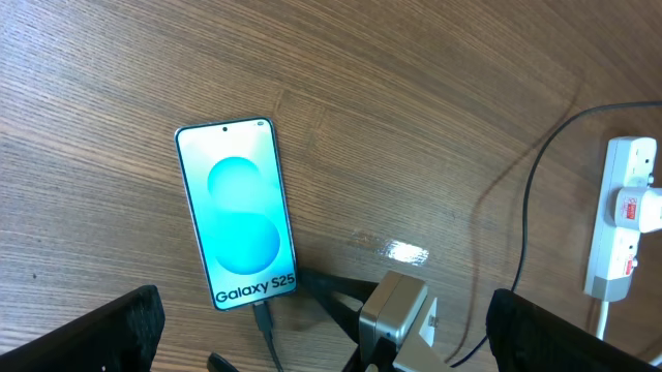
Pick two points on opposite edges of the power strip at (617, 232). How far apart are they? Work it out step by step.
True size ≈ 20.3 cm
Endpoints: (606, 301), (634, 138)
Size in pixels = √((634 − 606)² + (301 − 138)²) = 165 px
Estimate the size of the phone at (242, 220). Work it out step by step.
True size ≈ 14.4 cm
Endpoints: (222, 122), (259, 300)
Size in pixels = √((259 − 222)² + (300 − 122)²) = 182 px
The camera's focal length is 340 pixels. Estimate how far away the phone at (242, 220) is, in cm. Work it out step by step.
Distance from the camera = focal length × true size ÷ size in pixels = 340 × 14.4 ÷ 182 = 26.9 cm
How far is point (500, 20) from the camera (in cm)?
32.1
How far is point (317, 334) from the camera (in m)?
0.306
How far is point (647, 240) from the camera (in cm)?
46.3
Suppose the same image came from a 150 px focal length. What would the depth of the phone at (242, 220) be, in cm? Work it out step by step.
Distance from the camera = focal length × true size ÷ size in pixels = 150 × 14.4 ÷ 182 = 11.9 cm
